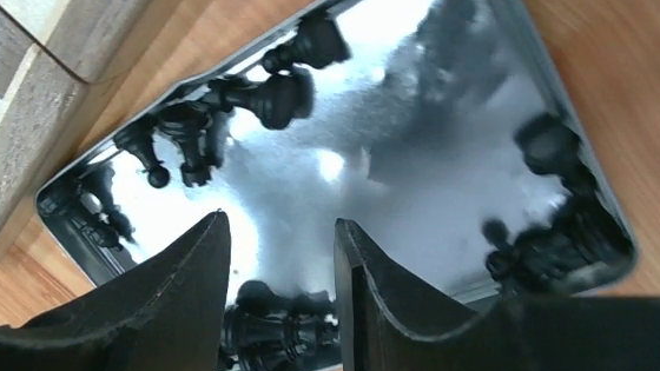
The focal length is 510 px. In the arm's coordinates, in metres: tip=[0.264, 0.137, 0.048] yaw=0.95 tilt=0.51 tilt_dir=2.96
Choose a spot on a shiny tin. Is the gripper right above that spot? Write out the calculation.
Shiny tin: at (535, 52)
Where the gripper would land: (307, 178)
Offset right in the picture ≈ 0.066 m
Offset up in the picture ≈ 0.049 m
Picture right, in the arm's axes = (cos(yaw), sin(yaw)) = (cos(0.95), sin(0.95)) = (0.582, 0.813)
Picture up, in the arm's axes = (-sin(yaw), cos(yaw)) = (-0.813, 0.582)
Move = offset right × picture right + offset up × picture up = 0.066 × (0.582, 0.813) + 0.049 × (-0.813, 0.582) = (-0.001, 0.082) m
Target = tip + move = (0.264, 0.137) + (-0.001, 0.082) = (0.263, 0.219) m
Length of the move = √((-0.001)² + 0.082²) = 0.082 m
Lined up (within 0.02 m)? 0.082 ≥ 0.02, so no
